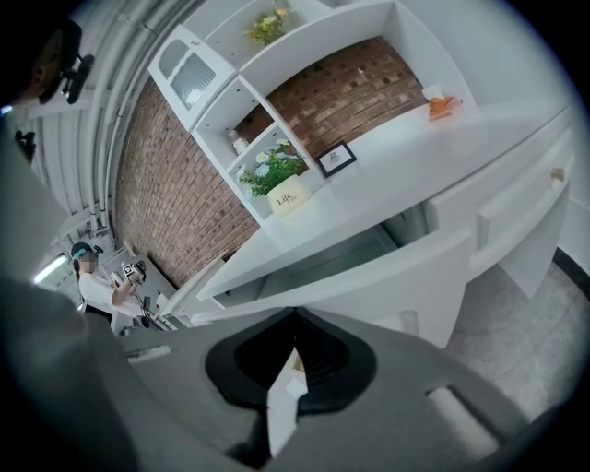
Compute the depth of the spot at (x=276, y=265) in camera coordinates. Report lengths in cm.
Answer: roughly 15.2 centimetres
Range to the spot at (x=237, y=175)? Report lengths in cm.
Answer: roughly 32.7 centimetres
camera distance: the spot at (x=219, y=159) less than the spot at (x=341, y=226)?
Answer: no
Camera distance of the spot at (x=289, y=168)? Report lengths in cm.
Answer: roughly 34.3 centimetres
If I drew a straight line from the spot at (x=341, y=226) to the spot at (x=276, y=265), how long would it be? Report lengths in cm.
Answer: roughly 8.2 centimetres
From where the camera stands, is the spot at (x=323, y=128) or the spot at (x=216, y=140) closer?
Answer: the spot at (x=216, y=140)
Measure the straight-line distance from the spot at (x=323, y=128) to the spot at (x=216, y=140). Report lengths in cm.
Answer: roughly 50.7 centimetres
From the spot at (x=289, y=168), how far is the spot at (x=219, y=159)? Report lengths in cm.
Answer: roughly 33.0 centimetres
